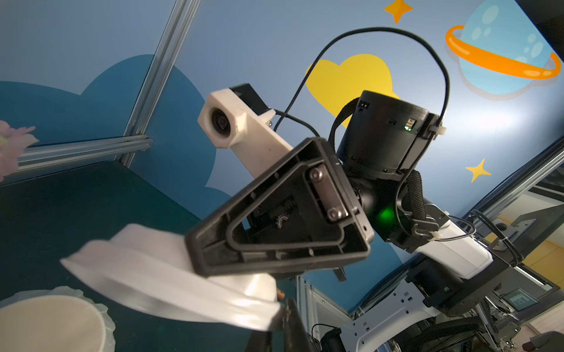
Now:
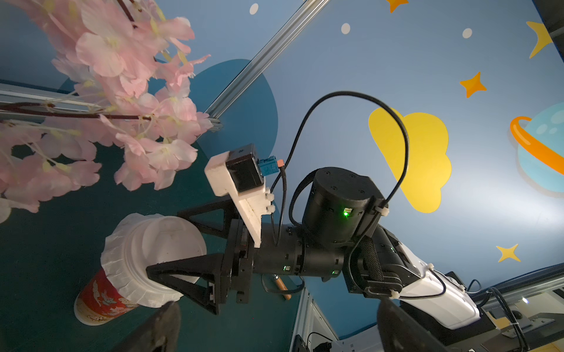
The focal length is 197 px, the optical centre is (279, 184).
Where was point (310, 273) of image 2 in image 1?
moved
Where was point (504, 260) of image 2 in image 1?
[476, 179]
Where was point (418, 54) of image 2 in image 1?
out of view
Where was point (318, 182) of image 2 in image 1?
moved
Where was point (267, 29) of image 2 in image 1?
[157, 10]
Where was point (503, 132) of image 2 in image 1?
[440, 49]
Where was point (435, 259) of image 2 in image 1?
hidden
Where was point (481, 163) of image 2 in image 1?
[429, 89]
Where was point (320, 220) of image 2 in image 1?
moved
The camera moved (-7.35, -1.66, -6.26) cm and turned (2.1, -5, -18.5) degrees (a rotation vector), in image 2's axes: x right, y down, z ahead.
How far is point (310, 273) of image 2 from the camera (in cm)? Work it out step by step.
Match in image 1: it moved, so can't triangulate
Depth ≈ 21.8 cm
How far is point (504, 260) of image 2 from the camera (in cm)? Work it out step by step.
Match in image 1: (476, 179)
Lens distortion: small
Corrected for the turn = (476, 179) rotated by (-2.1, 5, 18.5) degrees = (504, 258)
Parallax in y = 258 - 260 = -2 px, too small to triangulate
Depth ≈ 58.7 cm
